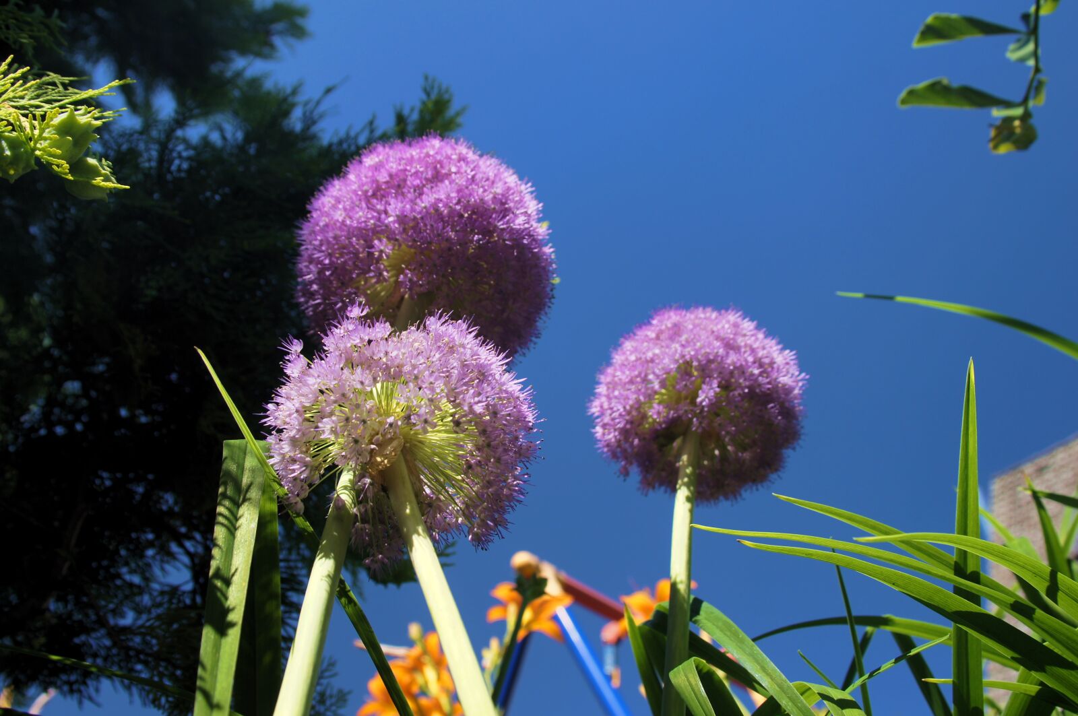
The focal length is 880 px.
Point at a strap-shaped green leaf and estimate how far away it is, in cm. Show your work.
Location: (948, 96)
Edge pixels: (899, 95), (1015, 102)
Size in pixels = sqrt((1015 - 899)**2 + (102 - 95)**2) = 116 px
Actual size ~ 5.2 cm
Distance = focal length * actual size / size in pixels = 880 * 5.2 / 116 = 39.4 cm
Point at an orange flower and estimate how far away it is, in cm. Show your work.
Location: (637, 609)
Edge pixels: (601, 638), (694, 581)
Size in pixels = sqrt((694 - 601)**2 + (638 - 581)**2) = 109 px
Actual size ~ 8.6 cm
Distance = focal length * actual size / size in pixels = 880 * 8.6 / 109 = 69.4 cm
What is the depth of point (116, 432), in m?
0.584
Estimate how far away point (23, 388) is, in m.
0.568
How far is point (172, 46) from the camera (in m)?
0.791
